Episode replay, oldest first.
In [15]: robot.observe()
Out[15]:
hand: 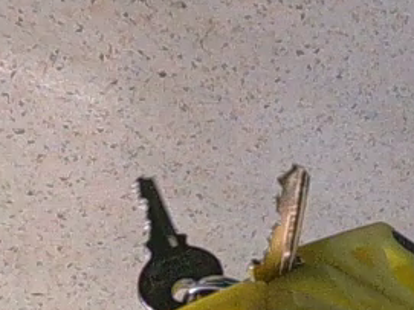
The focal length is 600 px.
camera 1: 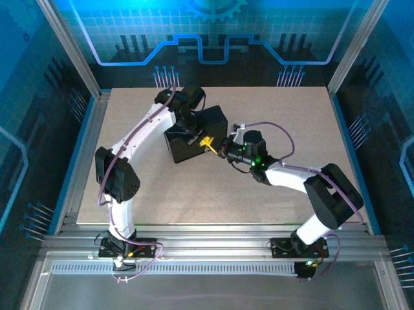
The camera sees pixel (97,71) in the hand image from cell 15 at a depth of 27 centimeters.
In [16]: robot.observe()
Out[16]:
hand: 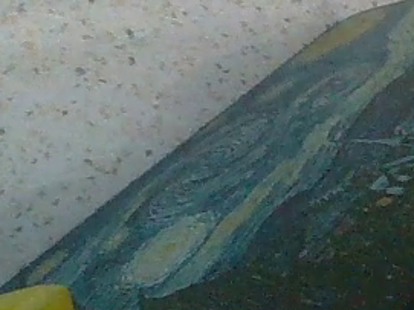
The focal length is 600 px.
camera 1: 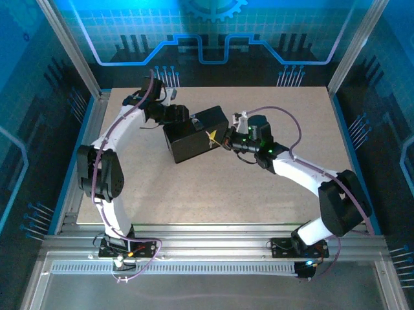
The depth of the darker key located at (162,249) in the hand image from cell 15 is 12 centimeters.
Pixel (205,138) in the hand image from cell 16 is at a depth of 25 centimeters.
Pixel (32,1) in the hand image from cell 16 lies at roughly 24 centimeters from the camera.
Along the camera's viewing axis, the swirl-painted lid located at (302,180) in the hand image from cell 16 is 16 centimeters out.
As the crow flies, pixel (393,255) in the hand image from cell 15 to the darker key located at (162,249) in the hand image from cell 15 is 5 centimeters.
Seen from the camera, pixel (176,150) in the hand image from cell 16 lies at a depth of 26 centimeters.
